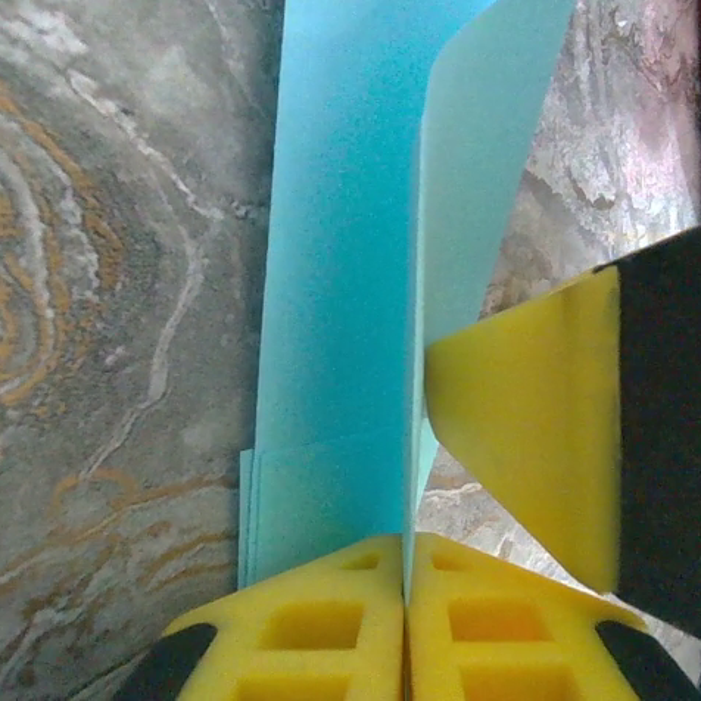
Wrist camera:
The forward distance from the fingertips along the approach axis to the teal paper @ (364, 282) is 2.1 cm.
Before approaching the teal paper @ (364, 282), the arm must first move 0.6 cm to the left and 4.1 cm up.
